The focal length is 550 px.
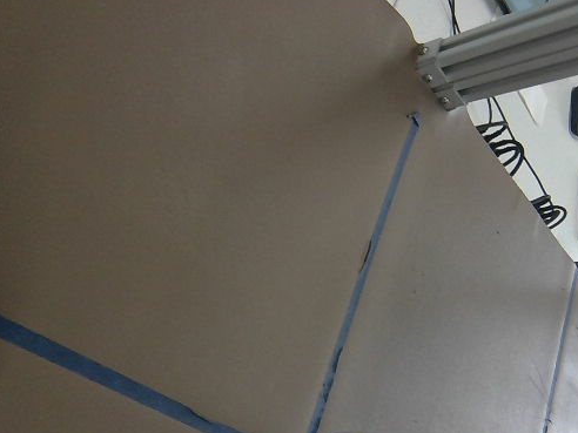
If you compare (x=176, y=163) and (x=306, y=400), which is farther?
(x=306, y=400)

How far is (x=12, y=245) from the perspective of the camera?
280 mm

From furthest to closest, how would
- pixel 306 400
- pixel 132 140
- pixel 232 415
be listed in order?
pixel 306 400
pixel 232 415
pixel 132 140

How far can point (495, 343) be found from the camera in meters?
0.61

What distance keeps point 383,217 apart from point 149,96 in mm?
238

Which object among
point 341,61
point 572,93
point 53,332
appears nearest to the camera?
point 53,332

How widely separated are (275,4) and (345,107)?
3.97 inches

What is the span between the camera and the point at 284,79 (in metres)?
0.42

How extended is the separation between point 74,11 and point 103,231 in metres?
0.13

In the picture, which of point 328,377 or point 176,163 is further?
point 328,377

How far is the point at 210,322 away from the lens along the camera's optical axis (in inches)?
14.11

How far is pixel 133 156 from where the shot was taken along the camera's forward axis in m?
0.33

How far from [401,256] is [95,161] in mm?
293

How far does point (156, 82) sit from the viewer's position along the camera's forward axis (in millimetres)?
344

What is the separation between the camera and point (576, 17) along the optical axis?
44.0 centimetres

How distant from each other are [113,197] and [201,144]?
2.88 inches

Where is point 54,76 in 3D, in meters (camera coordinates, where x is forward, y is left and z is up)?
(0.302, 0.130, 0.077)

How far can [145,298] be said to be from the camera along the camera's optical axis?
1.076 feet

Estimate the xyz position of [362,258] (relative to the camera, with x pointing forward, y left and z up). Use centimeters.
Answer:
(46.5, -6.2, -3.6)

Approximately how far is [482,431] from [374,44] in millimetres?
413

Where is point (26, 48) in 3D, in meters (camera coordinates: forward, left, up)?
(0.293, 0.141, 0.090)

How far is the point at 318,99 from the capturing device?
44.2cm
